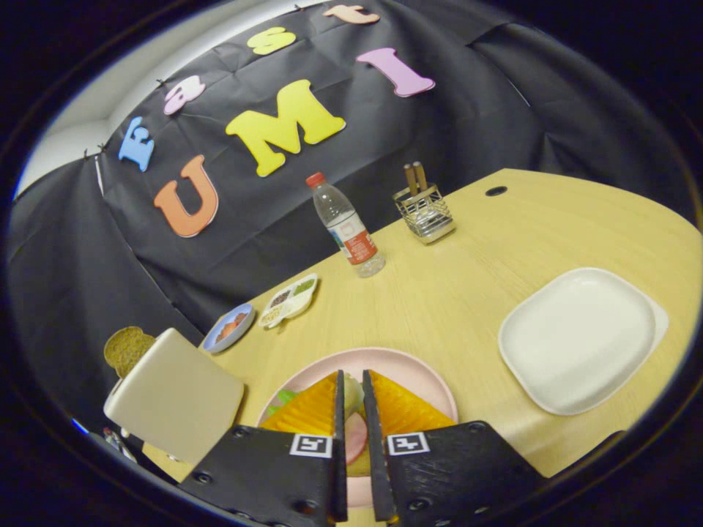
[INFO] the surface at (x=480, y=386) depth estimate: 14.7cm.
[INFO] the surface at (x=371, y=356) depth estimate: 22.2cm.
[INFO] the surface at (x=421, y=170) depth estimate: 32.7cm.
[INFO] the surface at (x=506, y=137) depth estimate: 61.4cm.
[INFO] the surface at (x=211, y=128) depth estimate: 63.7cm.
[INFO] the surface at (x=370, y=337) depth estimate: 29.5cm.
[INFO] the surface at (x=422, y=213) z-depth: 41.0cm.
